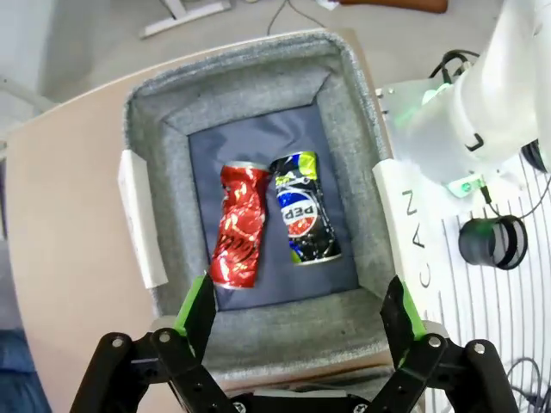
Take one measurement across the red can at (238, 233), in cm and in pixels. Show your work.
Physical size ≈ 13.4 cm
Edges: (233, 288), (246, 163)
Size in pixels = √((246 − 233)² + (288 − 163)²) = 126 px
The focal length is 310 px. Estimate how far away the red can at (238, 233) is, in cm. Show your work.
Depth = focal length × physical size / size in pixels = 310 × 13.4 / 126 = 33.0 cm
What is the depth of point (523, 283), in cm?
39.7
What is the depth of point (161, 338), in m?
0.10
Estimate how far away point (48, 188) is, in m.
0.35
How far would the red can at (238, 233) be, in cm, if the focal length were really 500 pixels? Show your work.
Depth = focal length × physical size / size in pixels = 500 × 13.4 / 126 = 53.2 cm
